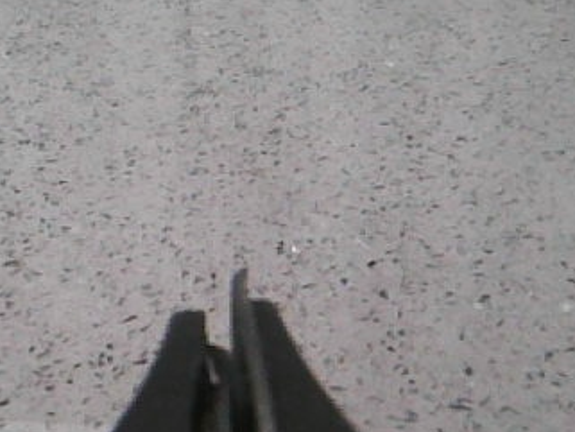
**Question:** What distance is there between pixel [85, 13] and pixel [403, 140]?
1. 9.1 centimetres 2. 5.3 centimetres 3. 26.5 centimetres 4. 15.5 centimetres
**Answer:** 4

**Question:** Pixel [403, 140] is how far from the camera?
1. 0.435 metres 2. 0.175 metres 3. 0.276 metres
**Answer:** 3

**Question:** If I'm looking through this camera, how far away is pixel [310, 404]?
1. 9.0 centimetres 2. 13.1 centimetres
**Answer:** 1

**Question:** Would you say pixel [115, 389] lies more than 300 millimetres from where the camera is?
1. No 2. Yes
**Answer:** 1

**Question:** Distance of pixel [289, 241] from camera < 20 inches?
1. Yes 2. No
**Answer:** 1

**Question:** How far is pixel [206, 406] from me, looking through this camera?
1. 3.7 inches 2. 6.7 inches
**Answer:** 1

